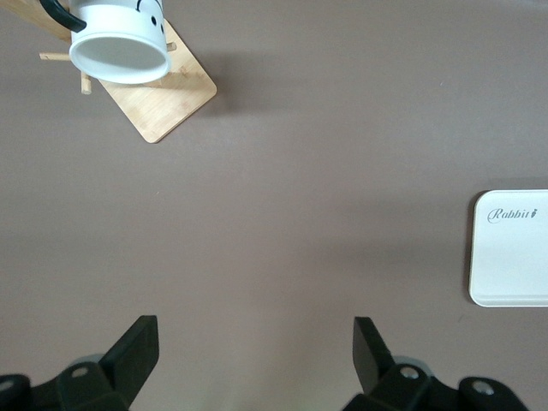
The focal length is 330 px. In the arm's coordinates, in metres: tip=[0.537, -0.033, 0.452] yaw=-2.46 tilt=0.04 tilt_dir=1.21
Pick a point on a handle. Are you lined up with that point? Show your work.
Handle: at (77, 25)
Spot straight below the gripper: (280, 215)
Error right in the image ≈ -0.169 m
Error up in the image ≈ 0.216 m
Image right, in the arm's axes = (cos(yaw), sin(yaw)) = (cos(-2.46), sin(-2.46)) = (-0.777, -0.630)
Image up, in the arm's axes = (-sin(yaw), cos(yaw)) = (0.630, -0.777)
Move = error right · image right + error up · image up = -0.169 · (-0.777, -0.630) + 0.216 · (0.630, -0.777) = (0.267, -0.061) m
Goal = tip + move = (0.537, -0.033) + (0.267, -0.061) = (0.804, -0.094) m
Distance to move = √(0.267² + (-0.061)²) = 0.274 m
Lined up (within 0.02 m)? 0.274 ≥ 0.02, so no
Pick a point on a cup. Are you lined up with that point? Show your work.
Cup: at (118, 46)
Spot straight below the gripper: (280, 215)
Error right in the image ≈ -0.146 m
Error up in the image ≈ 0.206 m
Image right, in the arm's axes = (cos(yaw), sin(yaw)) = (cos(-2.46), sin(-2.46)) = (-0.777, -0.630)
Image up, in the arm's axes = (-sin(yaw), cos(yaw)) = (0.630, -0.777)
Move = error right · image right + error up · image up = -0.146 · (-0.777, -0.630) + 0.206 · (0.630, -0.777) = (0.243, -0.068) m
Goal = tip + move = (0.537, -0.033) + (0.243, -0.068) = (0.780, -0.101) m
Distance to move = √(0.243² + (-0.068)²) = 0.252 m
Lined up (within 0.02 m)? 0.252 ≥ 0.02, so no
